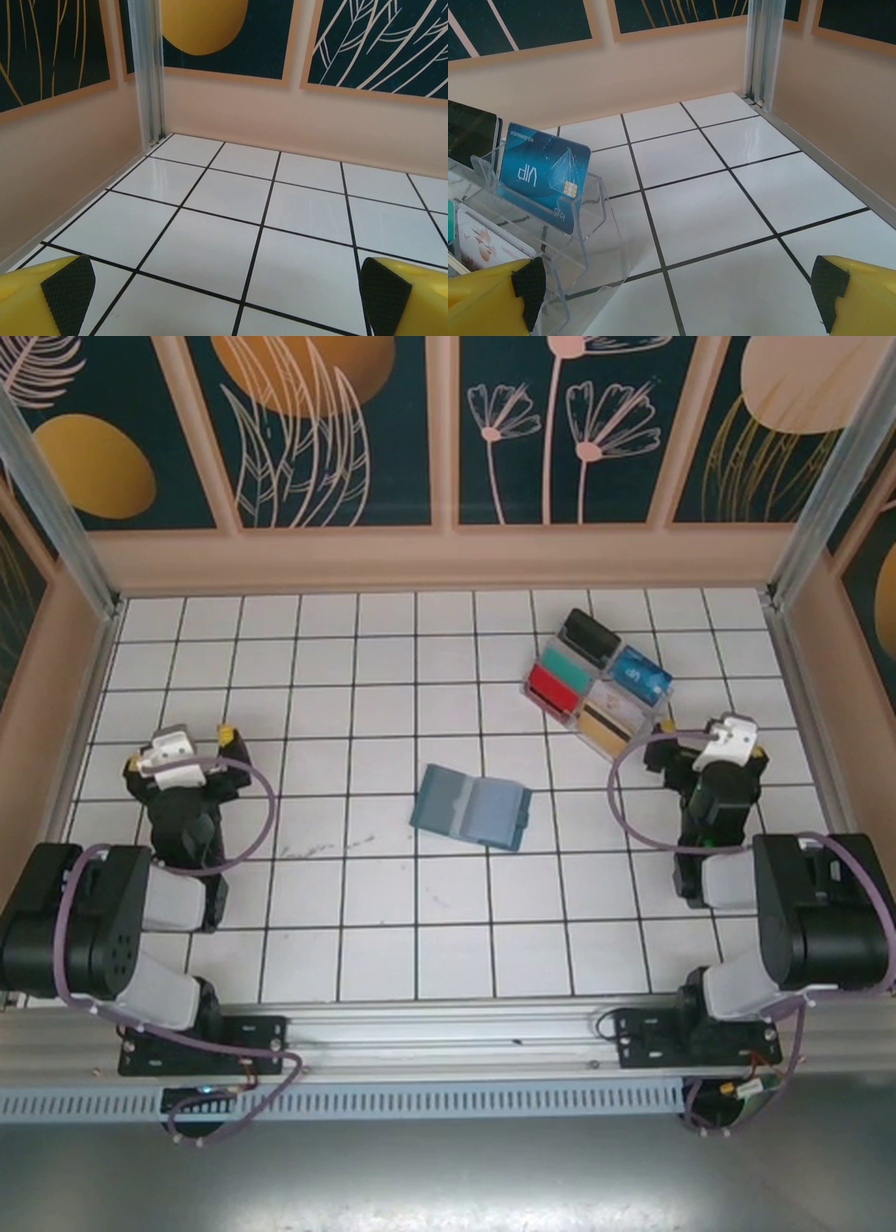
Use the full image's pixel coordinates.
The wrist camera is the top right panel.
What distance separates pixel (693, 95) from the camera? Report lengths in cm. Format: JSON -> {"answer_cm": 49}
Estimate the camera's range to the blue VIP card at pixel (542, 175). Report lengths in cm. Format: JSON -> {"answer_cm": 18}
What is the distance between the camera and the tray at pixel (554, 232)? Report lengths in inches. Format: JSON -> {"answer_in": 7}
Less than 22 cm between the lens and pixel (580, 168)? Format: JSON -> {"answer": true}
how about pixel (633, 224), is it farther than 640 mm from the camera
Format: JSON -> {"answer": false}
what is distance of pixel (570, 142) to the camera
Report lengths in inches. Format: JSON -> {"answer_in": 7}
